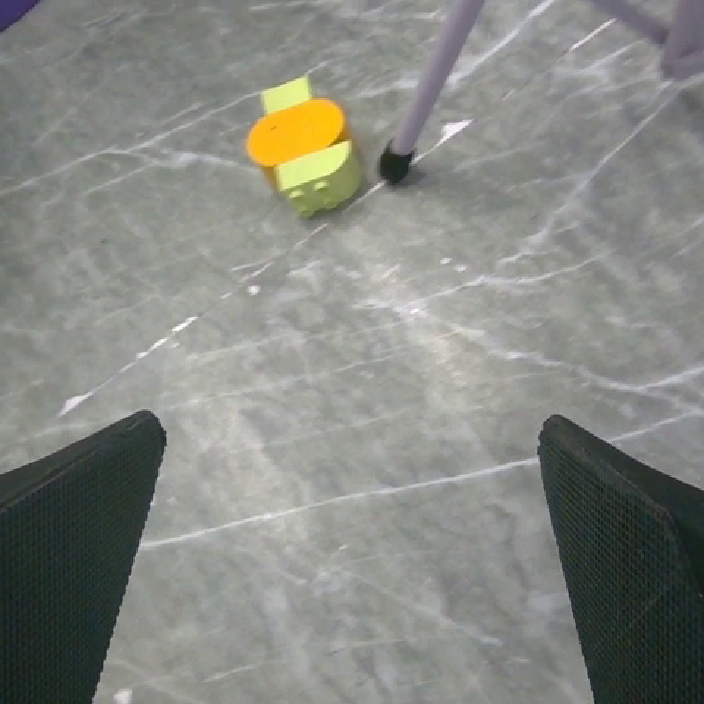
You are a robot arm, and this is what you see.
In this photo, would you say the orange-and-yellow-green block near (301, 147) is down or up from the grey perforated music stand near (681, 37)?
down
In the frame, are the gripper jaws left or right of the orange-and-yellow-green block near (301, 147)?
right
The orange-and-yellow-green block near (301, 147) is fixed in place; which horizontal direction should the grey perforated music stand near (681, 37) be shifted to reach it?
left
